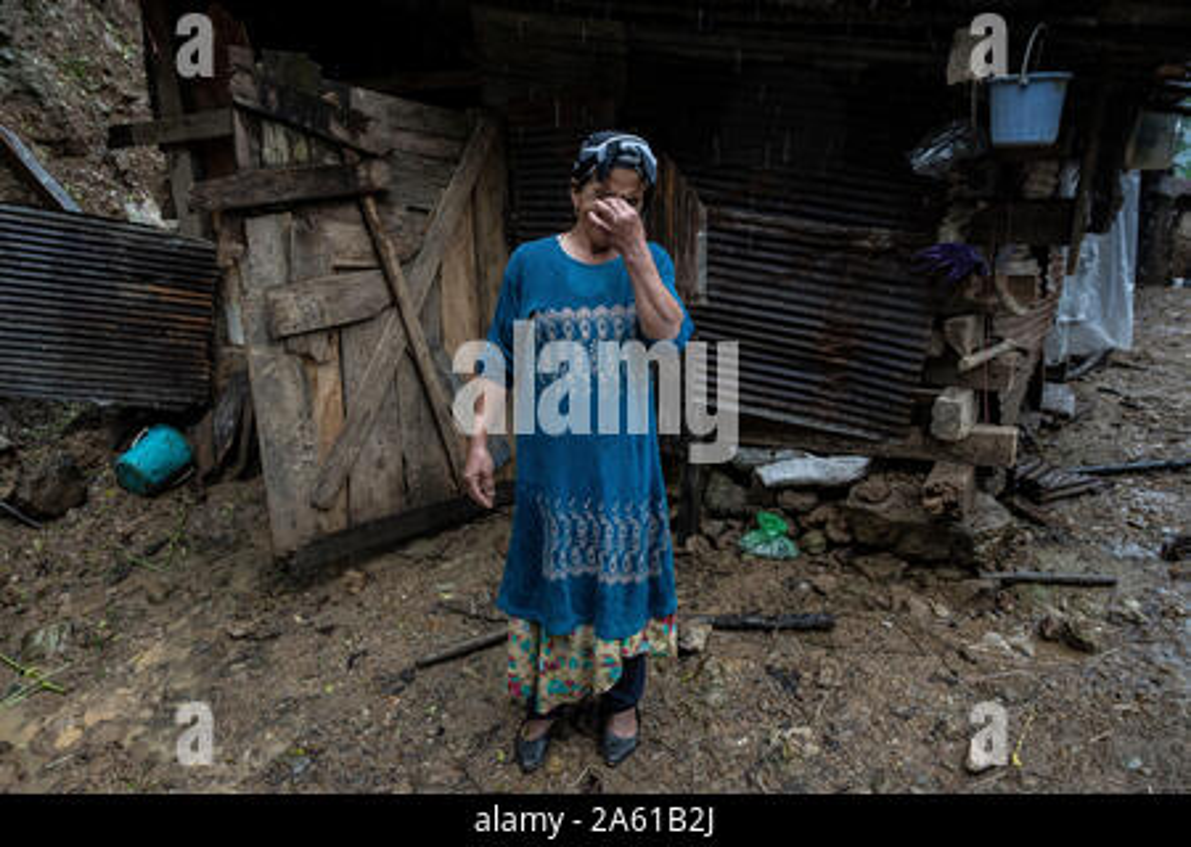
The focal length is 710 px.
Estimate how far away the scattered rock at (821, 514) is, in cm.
424.4
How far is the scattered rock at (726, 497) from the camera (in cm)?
447.7
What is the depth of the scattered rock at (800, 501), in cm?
429.7
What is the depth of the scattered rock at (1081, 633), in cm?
340.6
